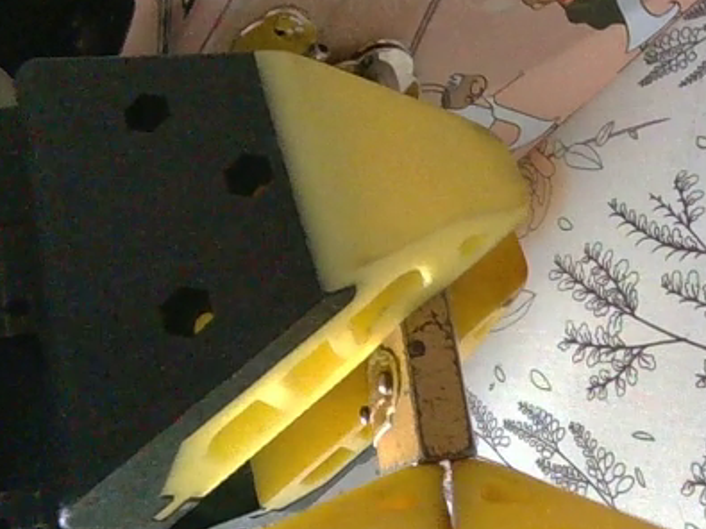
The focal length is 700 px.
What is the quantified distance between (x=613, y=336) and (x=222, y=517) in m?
0.085

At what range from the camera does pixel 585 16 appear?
0.438 ft

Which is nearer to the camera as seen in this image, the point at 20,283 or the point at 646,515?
the point at 20,283

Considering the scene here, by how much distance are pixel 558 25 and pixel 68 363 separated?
0.107 metres

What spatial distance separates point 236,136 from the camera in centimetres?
8.8

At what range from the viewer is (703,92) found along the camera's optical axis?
13.4 cm

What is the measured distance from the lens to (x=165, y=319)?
0.082m

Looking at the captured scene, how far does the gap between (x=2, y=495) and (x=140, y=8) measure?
11.5cm

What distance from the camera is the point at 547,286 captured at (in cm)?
16.2

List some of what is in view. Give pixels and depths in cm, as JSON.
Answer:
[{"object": "thin silver metal key", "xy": [383, 388], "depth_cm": 10.2}, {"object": "small brass-gold metal padlock", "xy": [435, 401], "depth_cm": 9.3}]

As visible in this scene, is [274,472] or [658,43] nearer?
[274,472]

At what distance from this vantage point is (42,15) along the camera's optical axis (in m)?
0.139

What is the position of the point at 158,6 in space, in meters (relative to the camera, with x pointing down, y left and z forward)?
(-0.055, 0.041, 0.152)

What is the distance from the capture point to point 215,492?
12.2 cm

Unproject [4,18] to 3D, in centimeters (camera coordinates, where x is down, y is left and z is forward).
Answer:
(-4.4, 6.1, 12.8)

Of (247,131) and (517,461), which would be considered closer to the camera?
(247,131)

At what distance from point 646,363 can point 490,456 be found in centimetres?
4.9

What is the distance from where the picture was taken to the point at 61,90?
0.311 ft
